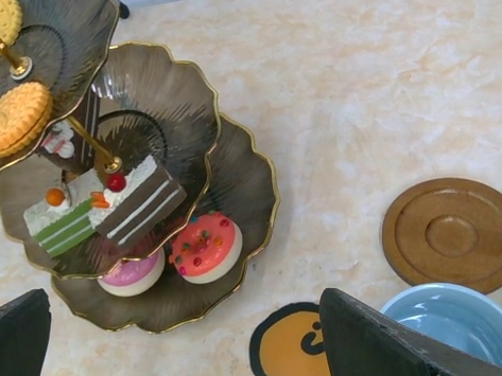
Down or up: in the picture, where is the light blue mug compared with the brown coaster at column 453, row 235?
down
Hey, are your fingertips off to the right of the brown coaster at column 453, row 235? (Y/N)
N
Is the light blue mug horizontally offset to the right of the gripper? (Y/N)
Y
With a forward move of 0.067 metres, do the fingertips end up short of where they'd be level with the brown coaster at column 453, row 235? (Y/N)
Y
